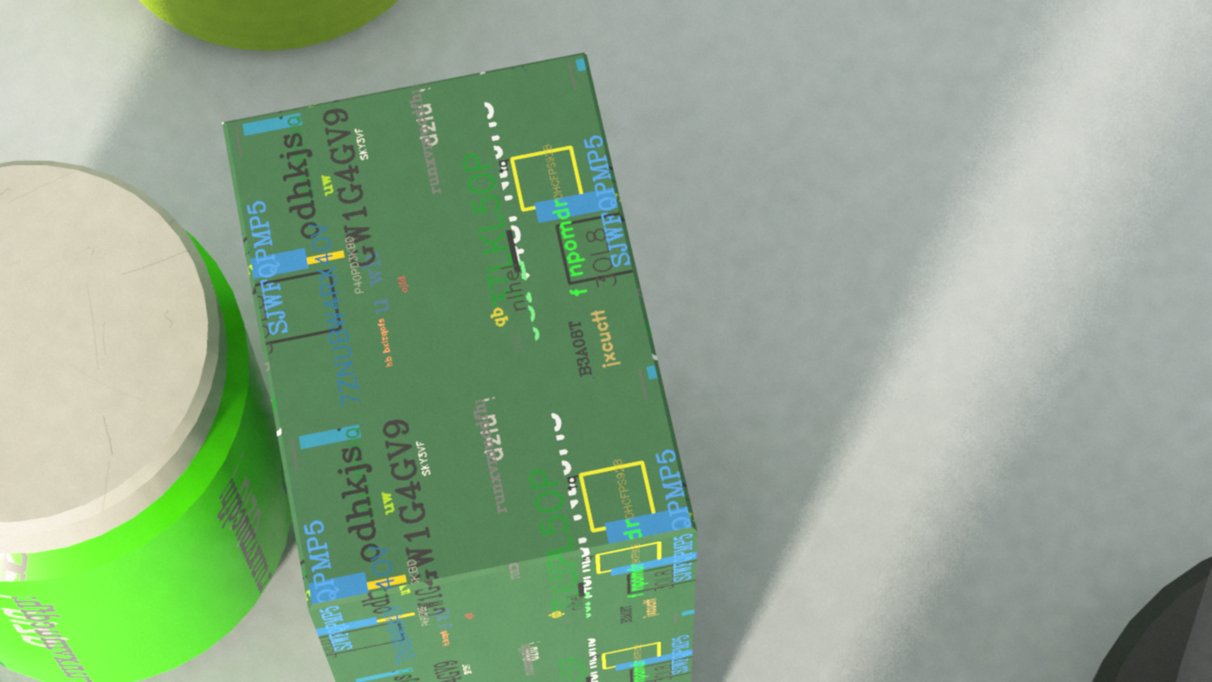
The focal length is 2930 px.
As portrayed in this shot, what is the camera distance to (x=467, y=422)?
509 millimetres

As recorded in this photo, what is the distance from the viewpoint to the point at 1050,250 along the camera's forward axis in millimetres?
687

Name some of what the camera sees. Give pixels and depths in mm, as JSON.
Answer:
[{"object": "box", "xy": [467, 384], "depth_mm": 511}]

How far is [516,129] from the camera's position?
1.739ft

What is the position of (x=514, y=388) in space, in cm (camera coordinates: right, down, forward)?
(-1.6, 0.8, 51.1)

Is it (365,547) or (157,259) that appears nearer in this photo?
(365,547)

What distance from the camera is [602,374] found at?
51.2cm

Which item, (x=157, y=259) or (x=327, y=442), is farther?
(x=157, y=259)

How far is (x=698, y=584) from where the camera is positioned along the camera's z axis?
2.159 feet

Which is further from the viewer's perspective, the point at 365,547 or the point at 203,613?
the point at 203,613

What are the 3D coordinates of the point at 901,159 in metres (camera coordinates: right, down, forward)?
(0.070, -0.043, 0.697)

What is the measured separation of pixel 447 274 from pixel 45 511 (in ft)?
0.32

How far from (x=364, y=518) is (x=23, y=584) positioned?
10.5 cm

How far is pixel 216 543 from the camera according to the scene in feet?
1.99

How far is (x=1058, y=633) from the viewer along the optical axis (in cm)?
65.3

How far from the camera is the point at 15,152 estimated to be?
27.61 inches

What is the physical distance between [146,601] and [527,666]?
0.304 ft

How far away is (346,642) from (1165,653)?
0.623 ft
